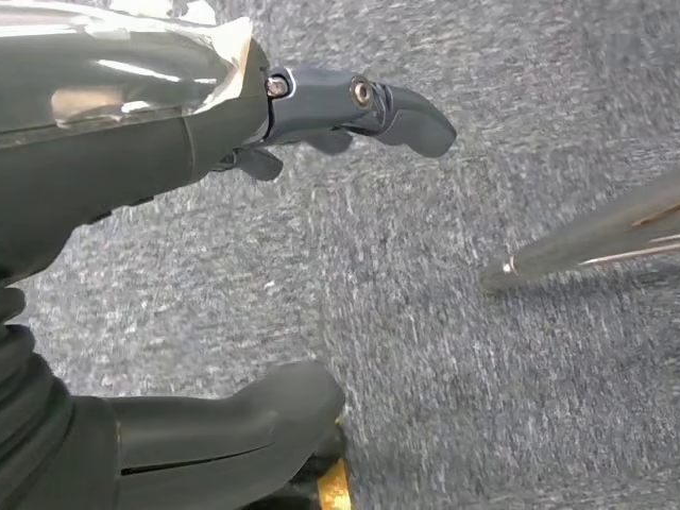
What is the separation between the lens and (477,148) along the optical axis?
0.421m

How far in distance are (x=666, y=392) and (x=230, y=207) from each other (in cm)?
43.2

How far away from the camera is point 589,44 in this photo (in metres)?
0.450

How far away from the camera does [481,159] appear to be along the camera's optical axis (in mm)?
421

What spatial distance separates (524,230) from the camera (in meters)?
0.421

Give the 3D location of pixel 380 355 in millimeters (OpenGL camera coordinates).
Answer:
(35, -85, -391)

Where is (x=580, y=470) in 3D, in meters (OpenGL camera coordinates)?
(0.215, -0.192, -0.405)

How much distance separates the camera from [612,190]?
43.6 cm

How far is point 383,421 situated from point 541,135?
299 mm

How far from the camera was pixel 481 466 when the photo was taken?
1.290 feet

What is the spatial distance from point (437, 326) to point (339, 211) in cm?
13.1

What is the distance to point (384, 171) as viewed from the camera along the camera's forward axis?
407 millimetres

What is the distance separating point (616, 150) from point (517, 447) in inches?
11.62

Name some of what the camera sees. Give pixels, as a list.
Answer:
- steel table leg (659, 211)

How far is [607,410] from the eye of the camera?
0.414 metres
